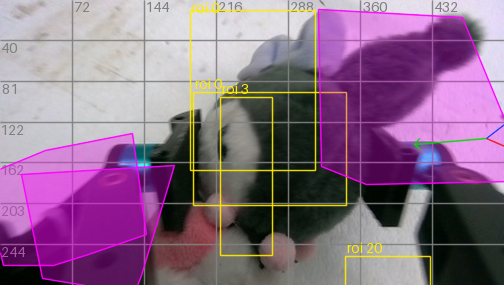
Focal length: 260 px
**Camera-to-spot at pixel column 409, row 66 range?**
0.081 m

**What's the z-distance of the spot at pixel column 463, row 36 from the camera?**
0.077 m

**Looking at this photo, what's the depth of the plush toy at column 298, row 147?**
0.080 m

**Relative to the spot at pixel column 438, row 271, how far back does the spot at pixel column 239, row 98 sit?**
0.026 m

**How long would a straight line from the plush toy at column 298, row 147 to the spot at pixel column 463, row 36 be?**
0.060 m

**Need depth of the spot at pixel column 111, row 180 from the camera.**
0.070 m

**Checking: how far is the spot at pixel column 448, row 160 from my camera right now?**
0.080 m

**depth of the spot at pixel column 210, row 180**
0.089 m

